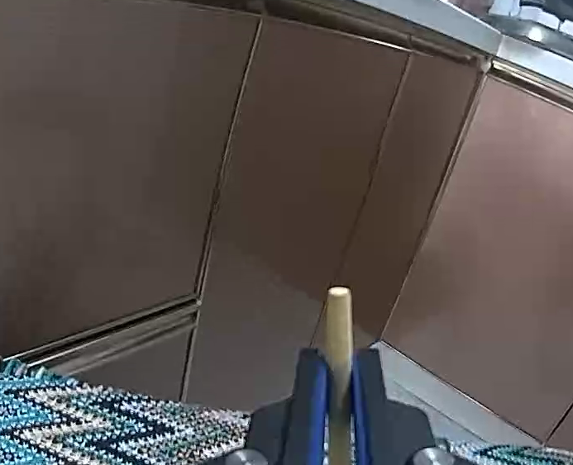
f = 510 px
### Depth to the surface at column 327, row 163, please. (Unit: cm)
61.7 centimetres

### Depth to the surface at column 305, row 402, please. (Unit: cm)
9.7 centimetres

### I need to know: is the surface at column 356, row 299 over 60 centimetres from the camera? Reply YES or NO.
YES

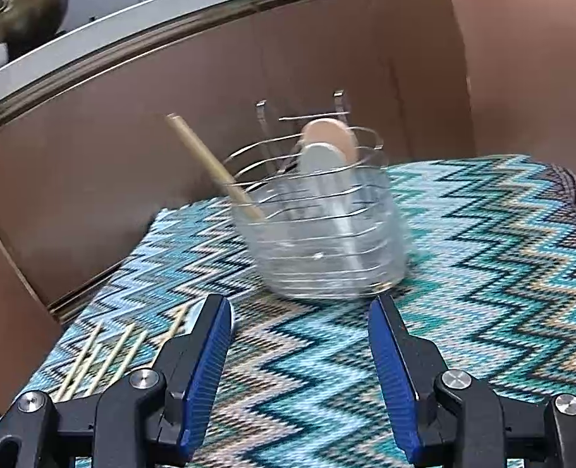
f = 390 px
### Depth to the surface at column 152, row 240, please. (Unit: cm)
57.9 centimetres

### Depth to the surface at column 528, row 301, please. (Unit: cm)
26.8 centimetres

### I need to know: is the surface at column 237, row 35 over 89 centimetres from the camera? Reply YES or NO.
NO

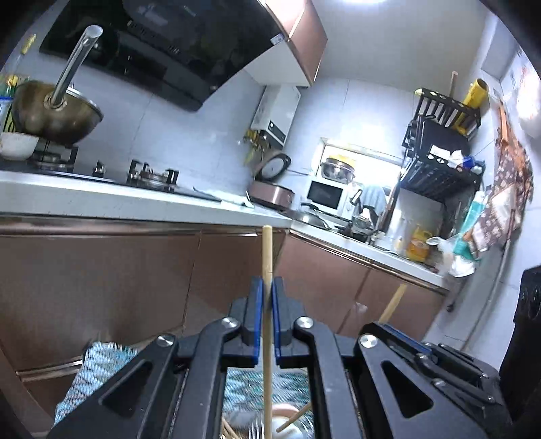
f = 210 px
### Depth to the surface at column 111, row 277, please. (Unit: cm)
31.4 centimetres

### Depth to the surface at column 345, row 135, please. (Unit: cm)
147.2 centimetres

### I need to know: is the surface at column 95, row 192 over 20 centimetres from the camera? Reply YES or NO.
YES

